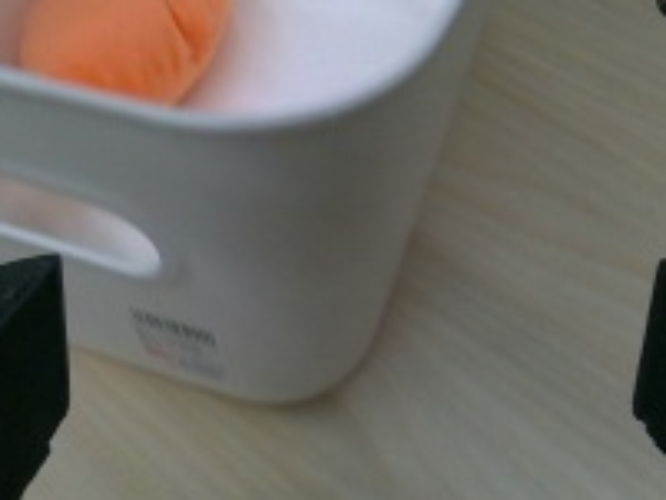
Compare the depth of the bin at <276, 273> and the point at <226, 134>; which is closer to the camera? Return JSON.
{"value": "point at <226, 134>"}
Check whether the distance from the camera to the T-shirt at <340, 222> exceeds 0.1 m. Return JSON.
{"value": null}
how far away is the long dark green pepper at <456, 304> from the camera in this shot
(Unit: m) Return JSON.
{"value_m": null}
